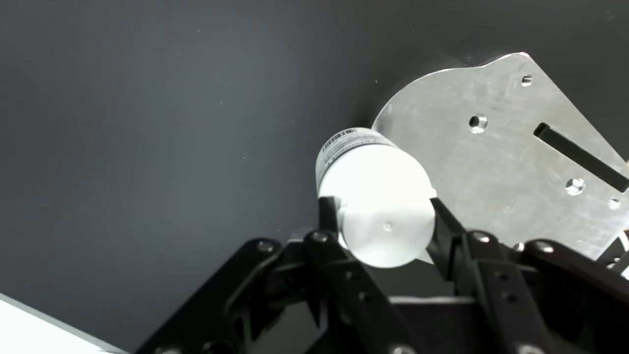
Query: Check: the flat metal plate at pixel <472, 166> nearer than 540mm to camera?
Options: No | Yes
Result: Yes
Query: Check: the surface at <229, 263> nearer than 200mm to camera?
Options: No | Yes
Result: Yes
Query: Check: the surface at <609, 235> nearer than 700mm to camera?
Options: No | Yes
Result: Yes
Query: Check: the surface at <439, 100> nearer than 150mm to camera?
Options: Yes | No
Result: No
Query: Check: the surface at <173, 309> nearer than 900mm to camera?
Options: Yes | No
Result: Yes
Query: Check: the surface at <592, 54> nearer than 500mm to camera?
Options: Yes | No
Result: Yes
